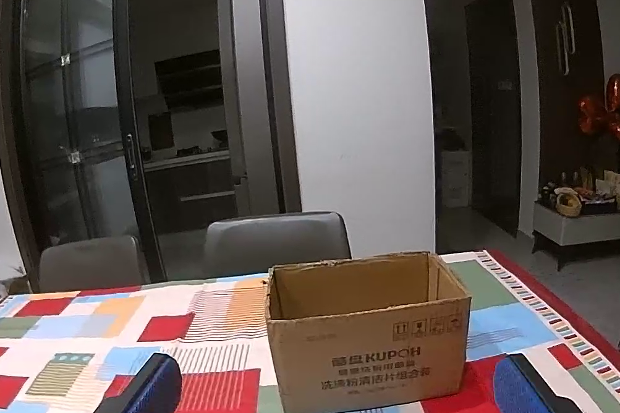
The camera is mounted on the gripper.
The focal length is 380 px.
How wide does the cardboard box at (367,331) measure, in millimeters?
227 mm.
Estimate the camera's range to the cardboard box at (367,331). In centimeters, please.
40.8 cm.
